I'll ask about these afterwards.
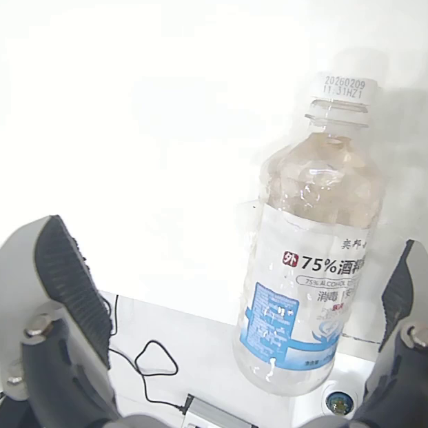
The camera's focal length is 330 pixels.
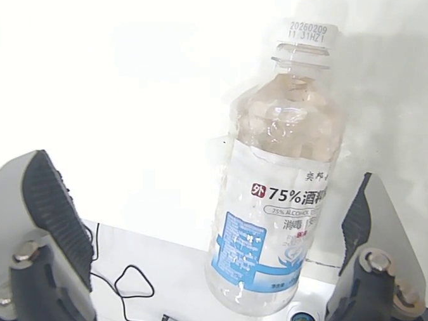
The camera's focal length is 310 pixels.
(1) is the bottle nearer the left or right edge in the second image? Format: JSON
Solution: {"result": "right"}
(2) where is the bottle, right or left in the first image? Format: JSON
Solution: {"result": "right"}
